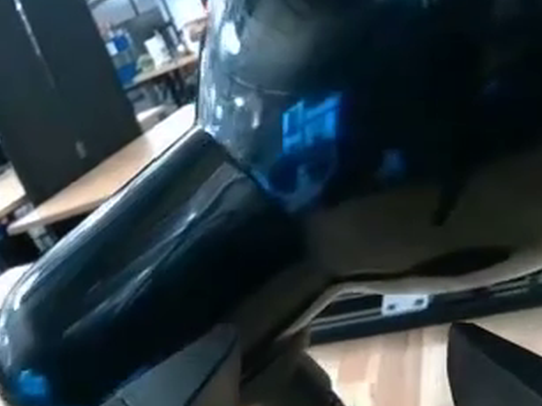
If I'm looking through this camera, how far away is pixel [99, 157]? 269.6 centimeters.
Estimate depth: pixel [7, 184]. 298.6 centimeters.
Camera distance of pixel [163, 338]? 11.2 centimeters.
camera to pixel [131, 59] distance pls 438.8 centimeters.
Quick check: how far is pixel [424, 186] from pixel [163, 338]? 5.8 centimeters.
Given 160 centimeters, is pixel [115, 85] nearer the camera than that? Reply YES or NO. NO.
